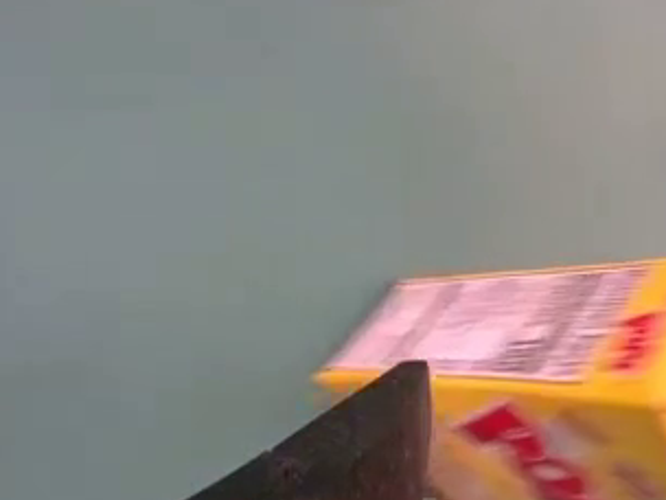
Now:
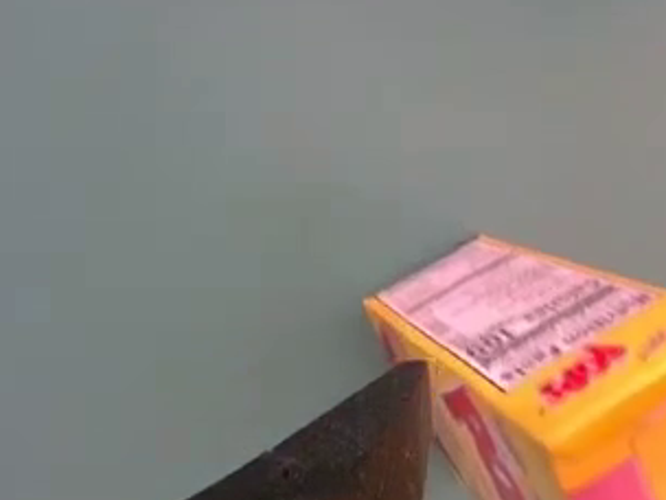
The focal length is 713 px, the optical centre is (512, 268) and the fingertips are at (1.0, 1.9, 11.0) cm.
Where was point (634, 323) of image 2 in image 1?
[651, 292]
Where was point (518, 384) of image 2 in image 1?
[586, 372]
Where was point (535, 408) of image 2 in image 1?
[623, 381]
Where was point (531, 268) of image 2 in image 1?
[493, 287]
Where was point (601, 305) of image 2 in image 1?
[602, 291]
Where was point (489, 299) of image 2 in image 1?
[481, 322]
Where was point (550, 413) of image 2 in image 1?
[641, 379]
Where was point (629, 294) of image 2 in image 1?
[620, 274]
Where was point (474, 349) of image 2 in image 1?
[502, 366]
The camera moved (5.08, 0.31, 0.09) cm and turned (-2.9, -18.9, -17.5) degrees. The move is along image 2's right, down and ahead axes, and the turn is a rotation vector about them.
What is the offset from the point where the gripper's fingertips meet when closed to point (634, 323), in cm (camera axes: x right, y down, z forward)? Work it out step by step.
Same point in image 1: (651, 292)
Lens distortion: small
With the camera's turn undone = (651, 292) rotated by (2.9, 18.9, 17.5) degrees = (907, 342)
Parallax in x = 907 - 634 = 273 px
Pixels from centre = 907 - 512 = 395 px
Depth = (focal length * move right - pixels from centre * move ahead) / parallax = (713 * 5.08 - 395 * 0.09) / 273 = (3622.04 - 35.55) / 273 = 3586.49 / 273 = 13.1 cm
Right of the camera = (x - centre x) * depth / focal length = (634 - 512) * 13.1 / 713 = 2.2 cm
Down from the camera = (y - centre y) * depth / focal length = (323 - 268) * 13.1 / 713 = 1.0 cm
From the fingertips = (right, down, depth) - fingertips = (2.2, 1.0, 13.1) - (1.0, 1.9, 11.0) = (1.2, -0.9, 2.1) cm
Between the fingers? no
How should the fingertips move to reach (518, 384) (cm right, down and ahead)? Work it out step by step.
Same point in image 1: (586, 372)
Lens distortion: small
With the camera's turn undone = (586, 372) rotated by (2.9, 18.9, 17.5) degrees = (803, 400)
Parallax in x = 803 - 518 = 285 px
Pixels from centre = 803 - 512 = 291 px
Depth = (focal length * move right - pixels from centre * move ahead) / parallax = (713 * 5.08 - 291 * 0.09) / 285 = (3622.04 - 26.19) / 285 = 3595.85 / 285 = 12.6 cm
Right of the camera = (x - centre x) * depth / focal length = (518 - 512) * 12.6 / 713 = 0.1 cm
Down from the camera = (y - centre y) * depth / focal length = (384 - 268) * 12.6 / 713 = 2.0 cm
From the fingertips = (right, down, depth) - fingertips = (0.1, 2.0, 12.6) - (1.0, 1.9, 11.0) = (-0.9, 0.1, 1.6) cm
Between the fingers? maybe
